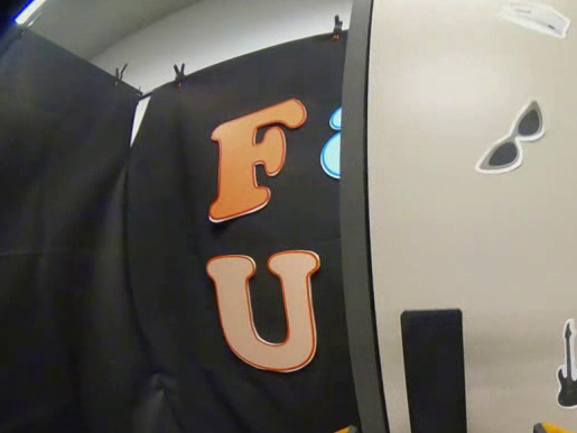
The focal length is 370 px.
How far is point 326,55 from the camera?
87.5 centimetres

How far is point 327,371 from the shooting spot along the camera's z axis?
68.6cm

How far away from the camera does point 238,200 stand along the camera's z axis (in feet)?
2.848

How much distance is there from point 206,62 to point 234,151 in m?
0.496

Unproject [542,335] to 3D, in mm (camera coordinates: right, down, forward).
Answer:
(128, 70, 146)

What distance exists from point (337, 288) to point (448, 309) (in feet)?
1.771

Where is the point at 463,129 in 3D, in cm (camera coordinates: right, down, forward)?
(9.2, -5.9, 18.6)

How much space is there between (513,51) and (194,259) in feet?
2.755

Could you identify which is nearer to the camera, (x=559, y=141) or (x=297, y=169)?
(x=559, y=141)

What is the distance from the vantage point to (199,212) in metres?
0.918

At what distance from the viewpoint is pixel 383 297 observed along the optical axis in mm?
187

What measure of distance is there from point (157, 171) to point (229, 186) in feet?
0.936

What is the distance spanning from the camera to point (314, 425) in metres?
0.687

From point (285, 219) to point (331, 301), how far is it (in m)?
0.221

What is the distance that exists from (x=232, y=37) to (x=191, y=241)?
0.793 m

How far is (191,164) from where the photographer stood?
0.970 meters

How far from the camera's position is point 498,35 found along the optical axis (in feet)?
0.618

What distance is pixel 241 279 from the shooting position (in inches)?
32.35

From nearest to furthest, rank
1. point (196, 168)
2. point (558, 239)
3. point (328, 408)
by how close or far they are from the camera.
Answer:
point (558, 239)
point (328, 408)
point (196, 168)

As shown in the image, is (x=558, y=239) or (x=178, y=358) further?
(x=178, y=358)

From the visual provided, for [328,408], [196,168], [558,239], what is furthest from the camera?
[196,168]

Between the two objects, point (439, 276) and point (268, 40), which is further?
point (268, 40)

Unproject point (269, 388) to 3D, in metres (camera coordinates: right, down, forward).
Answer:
(-0.073, 0.426, 0.752)
